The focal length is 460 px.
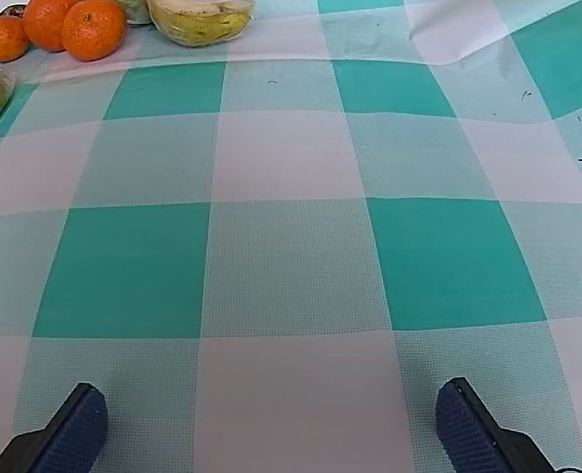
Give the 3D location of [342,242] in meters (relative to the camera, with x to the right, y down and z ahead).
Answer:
(0.018, 0.002, 0.155)

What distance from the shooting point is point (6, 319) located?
13.0 centimetres

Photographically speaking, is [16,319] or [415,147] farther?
[415,147]

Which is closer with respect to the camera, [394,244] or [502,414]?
[502,414]

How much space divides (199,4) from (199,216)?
13.9 centimetres

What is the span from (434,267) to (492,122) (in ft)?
0.342

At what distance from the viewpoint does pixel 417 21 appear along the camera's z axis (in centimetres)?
26.2

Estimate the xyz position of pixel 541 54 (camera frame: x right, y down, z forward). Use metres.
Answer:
(0.135, -0.100, 0.205)

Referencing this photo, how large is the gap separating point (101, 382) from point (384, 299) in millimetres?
89

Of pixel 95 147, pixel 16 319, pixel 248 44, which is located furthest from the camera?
pixel 248 44

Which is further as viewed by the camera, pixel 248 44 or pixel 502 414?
pixel 248 44

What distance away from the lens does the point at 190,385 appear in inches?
4.71

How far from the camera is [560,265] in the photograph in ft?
0.494

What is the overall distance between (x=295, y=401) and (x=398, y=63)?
0.652ft

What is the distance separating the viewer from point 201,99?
0.212m

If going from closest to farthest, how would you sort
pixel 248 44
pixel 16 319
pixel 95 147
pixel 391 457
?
pixel 391 457
pixel 16 319
pixel 95 147
pixel 248 44

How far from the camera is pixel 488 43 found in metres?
0.228

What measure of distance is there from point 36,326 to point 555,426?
16.5cm

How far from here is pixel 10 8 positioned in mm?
270

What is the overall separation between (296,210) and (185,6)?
14.4 centimetres

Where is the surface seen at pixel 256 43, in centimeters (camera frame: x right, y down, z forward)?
(-2.0, -11.4, 25.2)

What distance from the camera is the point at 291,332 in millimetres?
132

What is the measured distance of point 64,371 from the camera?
0.394 ft
